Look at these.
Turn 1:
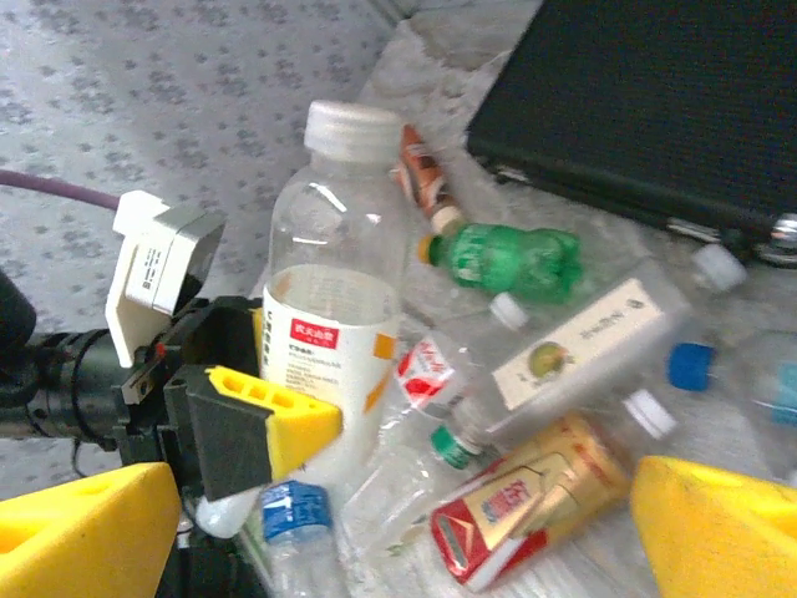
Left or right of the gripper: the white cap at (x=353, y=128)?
Left.
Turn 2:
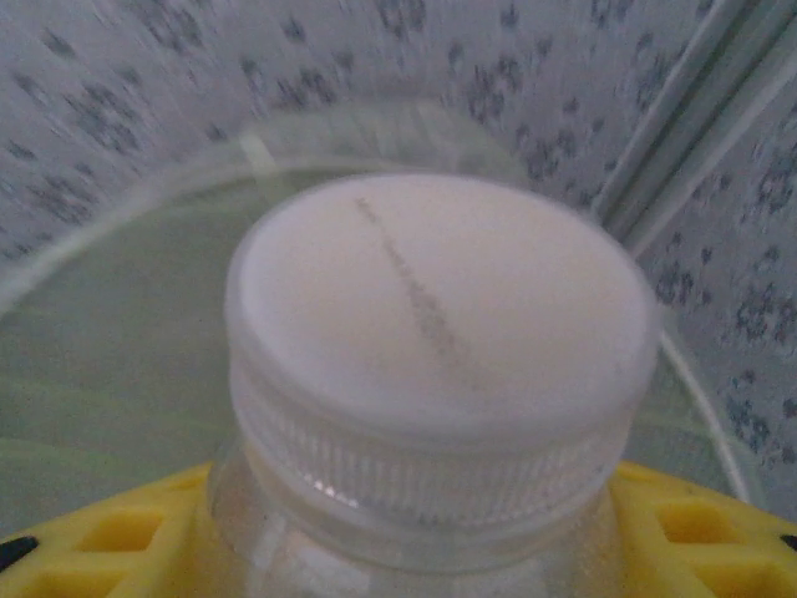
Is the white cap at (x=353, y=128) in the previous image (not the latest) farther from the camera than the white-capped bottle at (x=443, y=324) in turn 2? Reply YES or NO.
YES.
